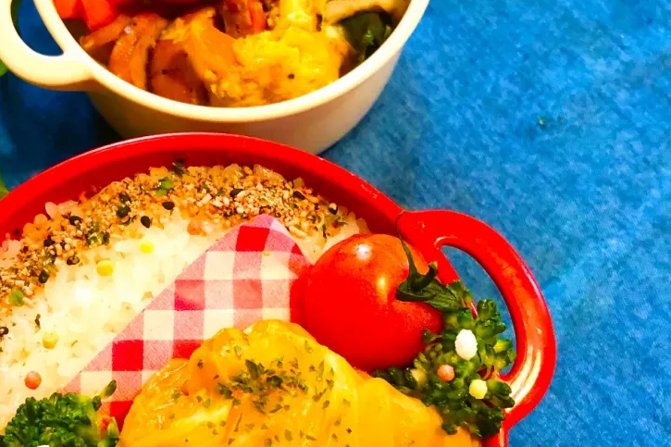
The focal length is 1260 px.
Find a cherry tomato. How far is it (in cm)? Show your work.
Pixel: (366, 304)
Edges: (328, 250), (408, 364)
Apparent size = sqrt((408 - 328)^2 + (364 - 250)^2) = 139 px
Actual size ≈ 3.4 cm
Distance from the camera = focal length * actual size / apparent size = 1260 * 3.4 / 139 = 30.8 cm
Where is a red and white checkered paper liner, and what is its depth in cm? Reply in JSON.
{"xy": [132, 359], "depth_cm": 32.4}
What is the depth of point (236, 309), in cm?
32.9
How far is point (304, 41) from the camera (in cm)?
32.7
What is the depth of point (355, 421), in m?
0.288
